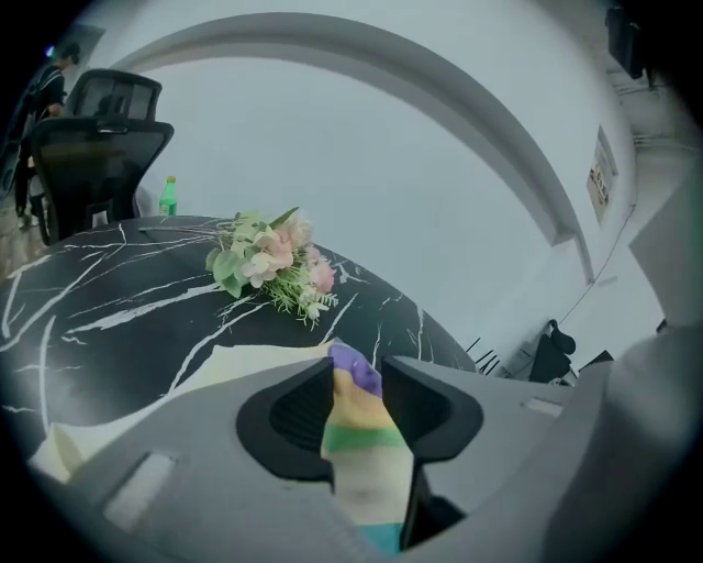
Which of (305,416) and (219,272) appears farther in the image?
(219,272)

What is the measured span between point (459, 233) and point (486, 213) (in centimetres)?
16.6

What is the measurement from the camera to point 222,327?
13.6 cm

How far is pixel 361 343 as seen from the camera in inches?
8.70

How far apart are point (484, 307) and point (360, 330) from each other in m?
0.928

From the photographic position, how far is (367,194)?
61.6cm

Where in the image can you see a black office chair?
(95, 144)

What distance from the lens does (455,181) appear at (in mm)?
574

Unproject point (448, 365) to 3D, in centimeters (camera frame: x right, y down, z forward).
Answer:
(17.9, 16.9, 26.9)

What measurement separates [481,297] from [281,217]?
3.282ft

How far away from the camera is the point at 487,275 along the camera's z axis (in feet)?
2.389

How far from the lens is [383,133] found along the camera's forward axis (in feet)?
1.694

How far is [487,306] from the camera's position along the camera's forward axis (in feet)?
2.621

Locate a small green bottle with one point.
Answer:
(167,196)

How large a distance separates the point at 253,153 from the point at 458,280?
110.8 cm

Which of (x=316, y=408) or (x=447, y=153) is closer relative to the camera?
(x=316, y=408)

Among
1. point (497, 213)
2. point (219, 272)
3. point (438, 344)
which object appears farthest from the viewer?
point (497, 213)

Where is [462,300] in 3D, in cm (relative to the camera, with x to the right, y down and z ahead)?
(57.6, 12.9, 78.9)

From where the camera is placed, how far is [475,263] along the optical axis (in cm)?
70.7
